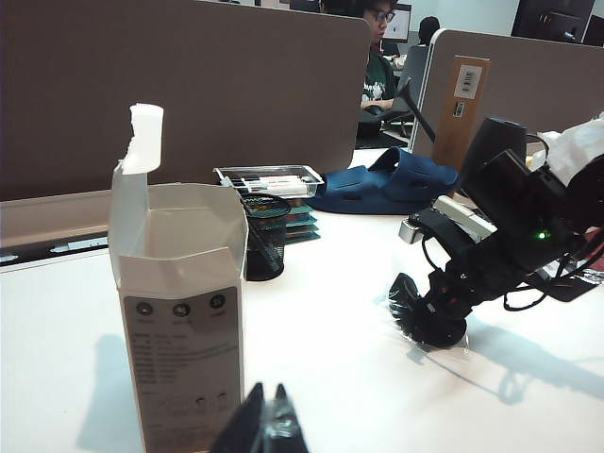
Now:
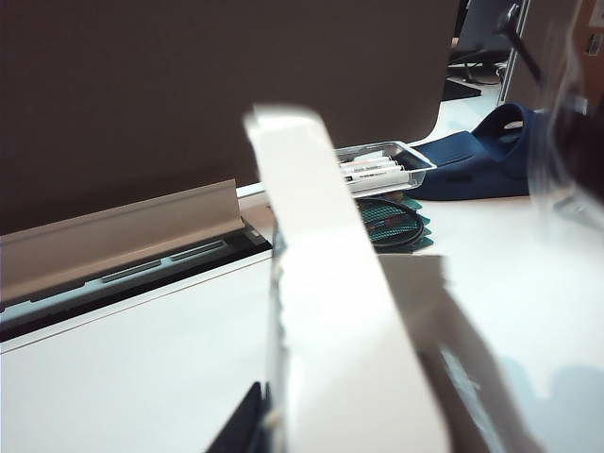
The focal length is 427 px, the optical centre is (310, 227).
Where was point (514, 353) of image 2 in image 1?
[343, 298]
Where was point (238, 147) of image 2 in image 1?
[185, 158]
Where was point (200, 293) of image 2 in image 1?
hidden
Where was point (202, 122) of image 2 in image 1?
hidden
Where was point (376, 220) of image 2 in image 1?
[276, 215]
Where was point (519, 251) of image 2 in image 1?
[378, 247]
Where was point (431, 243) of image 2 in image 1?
[318, 237]
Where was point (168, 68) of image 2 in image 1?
[137, 96]
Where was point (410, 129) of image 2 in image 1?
[327, 162]
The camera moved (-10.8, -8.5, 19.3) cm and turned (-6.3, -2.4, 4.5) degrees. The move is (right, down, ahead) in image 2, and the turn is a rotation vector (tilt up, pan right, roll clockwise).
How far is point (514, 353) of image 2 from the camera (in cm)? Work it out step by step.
Match in image 1: (343, 298)
Lens distortion: small
Corrected for the turn = (343, 298) rotated by (6.3, 2.4, -4.5) degrees = (364, 247)
Disparity in x = 364 − 514 = -150 px
Pixels from centre = 364 − 310 = 54 px
Depth = (focal length × move right − pixels from centre × move ahead) ÷ disparity = (427 × (-10.8) − 54 × 19.3) ÷ (-150) = (-4611.6 − 1042.2) ÷ (-150) = -5653.8 ÷ (-150) = 37.7 cm
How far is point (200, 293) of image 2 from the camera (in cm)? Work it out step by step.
Match in image 1: hidden, so can't triangulate
Estimated depth ≈ 45.0 cm
